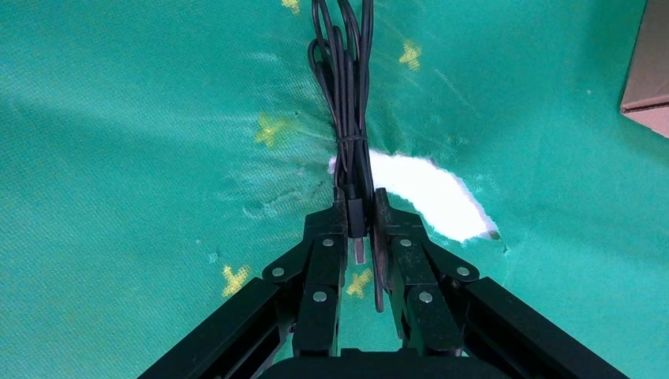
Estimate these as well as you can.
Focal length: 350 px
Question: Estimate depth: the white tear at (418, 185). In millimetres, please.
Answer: I'd say 201 millimetres.

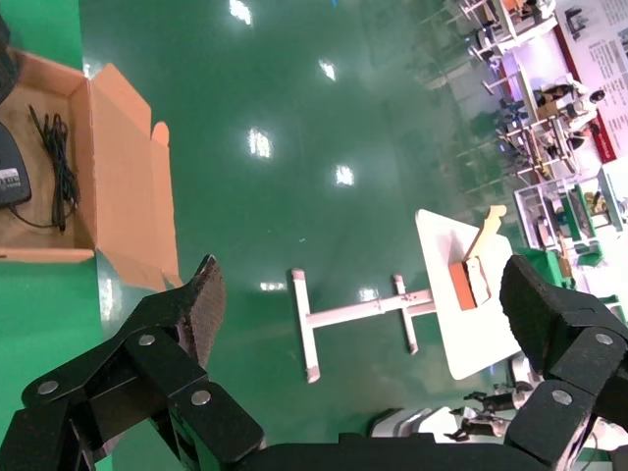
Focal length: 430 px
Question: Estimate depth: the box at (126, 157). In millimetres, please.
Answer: I'd say 646 millimetres.

